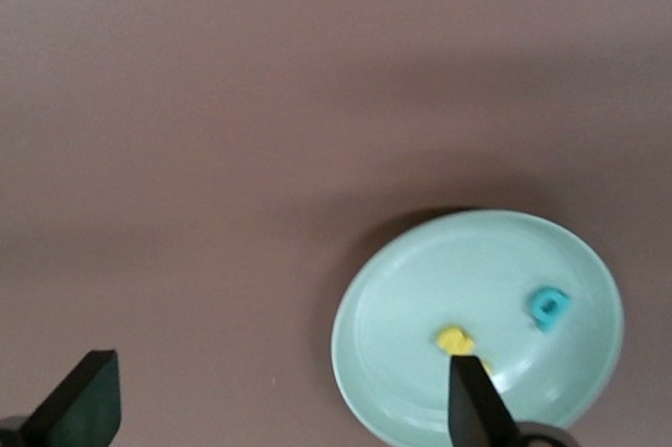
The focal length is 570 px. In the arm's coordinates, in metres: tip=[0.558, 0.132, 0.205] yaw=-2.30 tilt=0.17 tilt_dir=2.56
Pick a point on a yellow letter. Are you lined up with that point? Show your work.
Yellow letter: pixel (453, 339)
Where the gripper would land: (297, 164)
Gap right in the picture ≈ 0.107 m
Gap up in the picture ≈ -0.131 m
Picture right, in the arm's axes = (cos(yaw), sin(yaw)) = (cos(-2.30), sin(-2.30)) = (-0.666, -0.746)
Picture up, in the arm's axes = (-sin(yaw), cos(yaw)) = (0.746, -0.666)
Move = gap right * picture right + gap up * picture up = 0.107 * (-0.666, -0.746) + (-0.131) * (0.746, -0.666) = (-0.169, 0.007) m
New position = tip + move = (0.558, 0.132) + (-0.169, 0.007) = (0.389, 0.139) m
Length of the move = sqrt((-0.169)^2 + 0.007^2) = 0.169 m
Lined up (within 0.02 m)? 0.169 >= 0.02, so no
